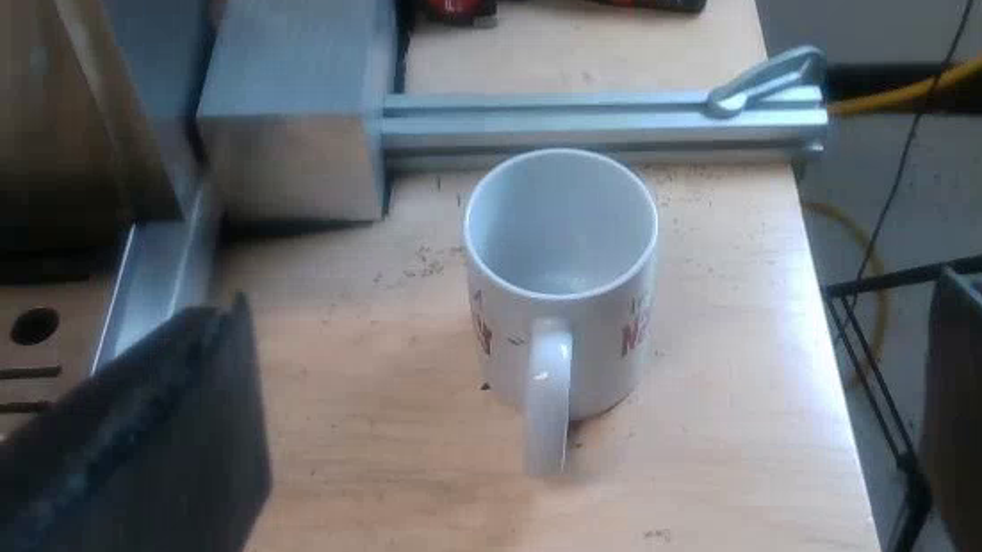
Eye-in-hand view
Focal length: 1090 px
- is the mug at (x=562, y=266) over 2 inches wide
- yes
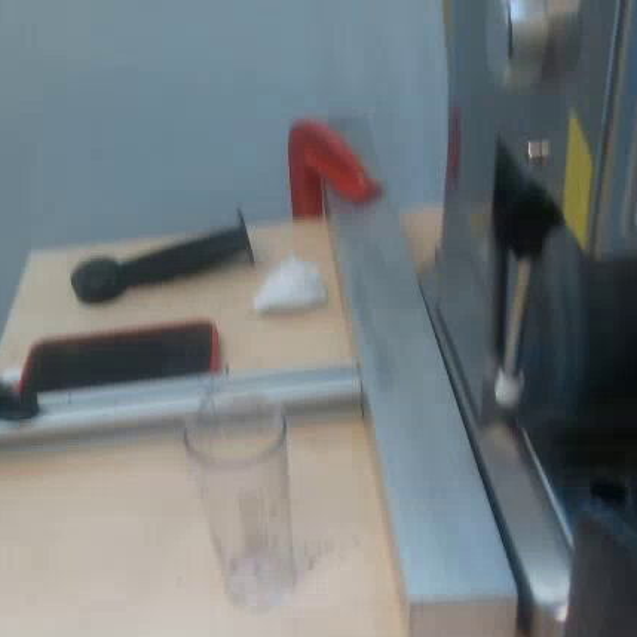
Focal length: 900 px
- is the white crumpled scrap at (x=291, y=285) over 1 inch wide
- yes
